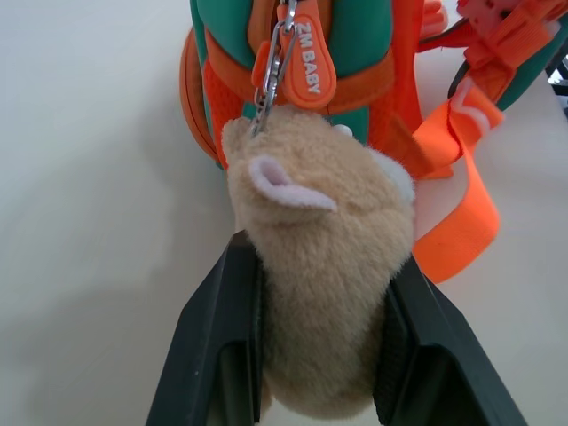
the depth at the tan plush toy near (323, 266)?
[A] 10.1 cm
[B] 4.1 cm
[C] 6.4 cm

[C] 6.4 cm

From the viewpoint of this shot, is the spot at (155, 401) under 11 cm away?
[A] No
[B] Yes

[B] Yes

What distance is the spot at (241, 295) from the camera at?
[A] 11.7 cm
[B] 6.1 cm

[B] 6.1 cm

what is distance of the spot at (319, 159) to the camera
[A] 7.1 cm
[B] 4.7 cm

[A] 7.1 cm

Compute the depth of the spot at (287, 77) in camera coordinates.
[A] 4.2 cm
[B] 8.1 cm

[B] 8.1 cm

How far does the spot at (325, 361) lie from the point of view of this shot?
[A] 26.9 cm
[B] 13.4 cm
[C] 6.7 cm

[C] 6.7 cm

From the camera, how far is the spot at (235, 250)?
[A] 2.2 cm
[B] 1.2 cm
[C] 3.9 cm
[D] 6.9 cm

[D] 6.9 cm

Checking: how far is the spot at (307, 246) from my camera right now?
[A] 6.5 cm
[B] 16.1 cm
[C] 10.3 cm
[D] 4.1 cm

[A] 6.5 cm

